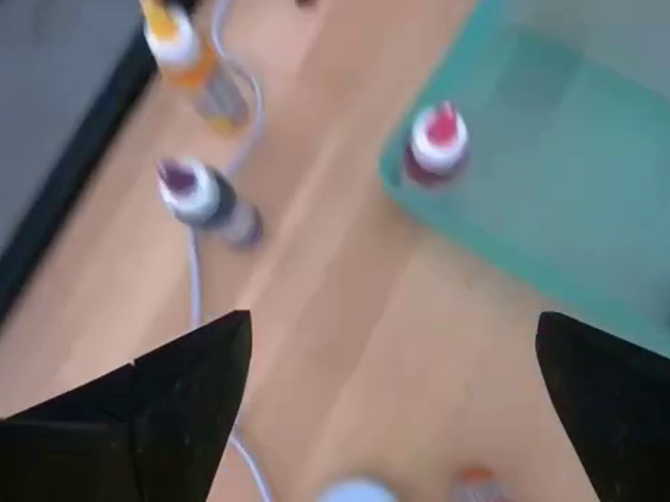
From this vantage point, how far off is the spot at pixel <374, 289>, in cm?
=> 31.3 centimetres.
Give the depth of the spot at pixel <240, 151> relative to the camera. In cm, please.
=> 33.6 centimetres.
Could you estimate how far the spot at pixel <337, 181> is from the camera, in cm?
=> 32.9 centimetres.
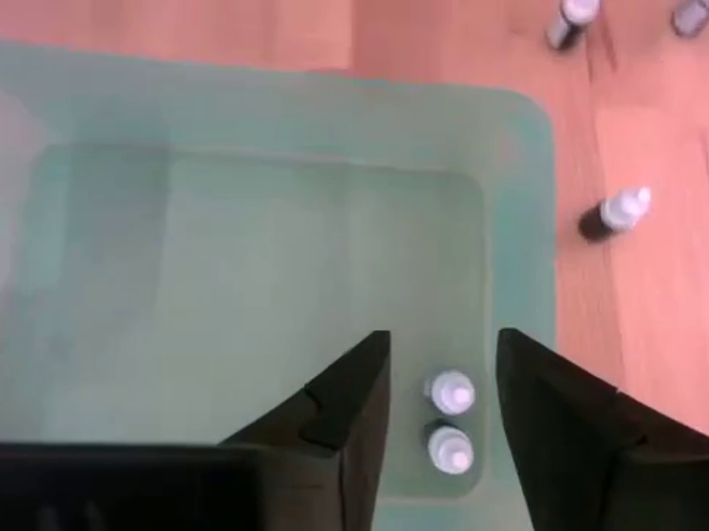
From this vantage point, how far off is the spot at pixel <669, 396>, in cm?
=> 23.6 centimetres.
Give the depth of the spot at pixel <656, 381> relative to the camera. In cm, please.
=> 23.8 centimetres.
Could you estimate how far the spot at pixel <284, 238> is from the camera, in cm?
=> 25.1 centimetres.
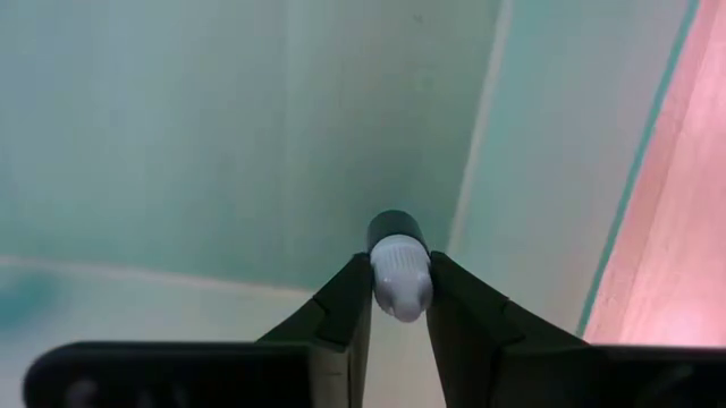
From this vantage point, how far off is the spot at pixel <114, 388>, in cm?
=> 3.6 centimetres.
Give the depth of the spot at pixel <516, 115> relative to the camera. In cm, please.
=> 12.9 centimetres.
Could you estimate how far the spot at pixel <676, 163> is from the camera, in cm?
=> 13.6 centimetres.
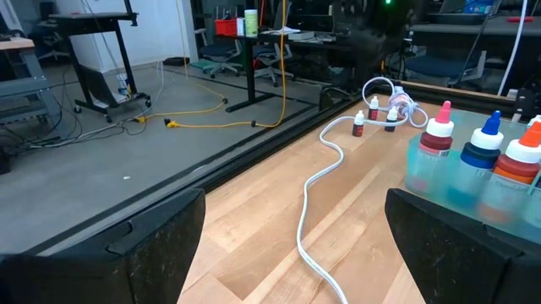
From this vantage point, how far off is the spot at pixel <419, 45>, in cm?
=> 102.0 centimetres.
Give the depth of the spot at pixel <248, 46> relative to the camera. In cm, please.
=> 279.9 centimetres.
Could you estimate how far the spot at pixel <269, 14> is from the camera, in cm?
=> 278.3 centimetres.
